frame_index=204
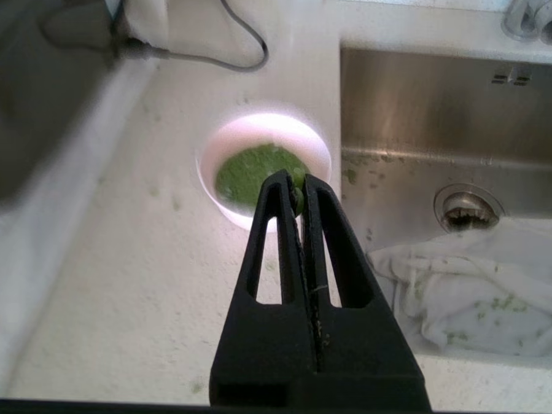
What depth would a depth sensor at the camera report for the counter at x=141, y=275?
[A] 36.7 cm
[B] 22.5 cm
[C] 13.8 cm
A
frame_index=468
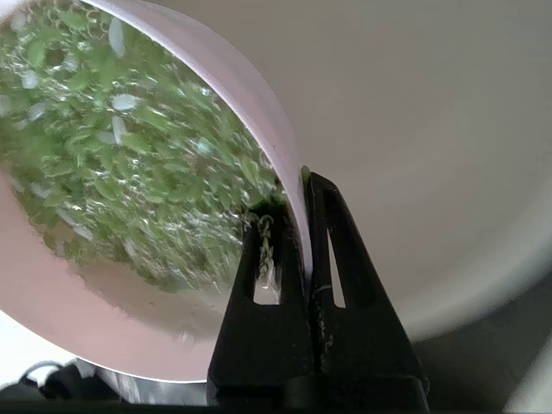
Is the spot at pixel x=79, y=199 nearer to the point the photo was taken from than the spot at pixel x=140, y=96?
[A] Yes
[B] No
B
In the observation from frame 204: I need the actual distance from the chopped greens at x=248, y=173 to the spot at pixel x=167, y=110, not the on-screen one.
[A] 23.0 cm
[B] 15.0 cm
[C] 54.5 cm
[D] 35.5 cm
B
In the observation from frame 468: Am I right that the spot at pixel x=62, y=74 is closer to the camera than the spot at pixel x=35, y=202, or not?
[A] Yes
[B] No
A
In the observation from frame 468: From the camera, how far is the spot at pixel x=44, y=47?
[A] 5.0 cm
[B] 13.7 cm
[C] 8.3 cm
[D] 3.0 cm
B
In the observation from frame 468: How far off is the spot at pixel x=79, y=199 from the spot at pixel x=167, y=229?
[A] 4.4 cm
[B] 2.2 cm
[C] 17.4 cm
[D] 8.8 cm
A
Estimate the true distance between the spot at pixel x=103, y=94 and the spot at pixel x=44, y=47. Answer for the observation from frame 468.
2.5 cm.
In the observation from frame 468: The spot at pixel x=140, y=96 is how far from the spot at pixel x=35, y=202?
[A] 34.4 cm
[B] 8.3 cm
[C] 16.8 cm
B
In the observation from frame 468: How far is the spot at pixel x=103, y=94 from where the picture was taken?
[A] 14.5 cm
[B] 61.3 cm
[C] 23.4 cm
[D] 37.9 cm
A
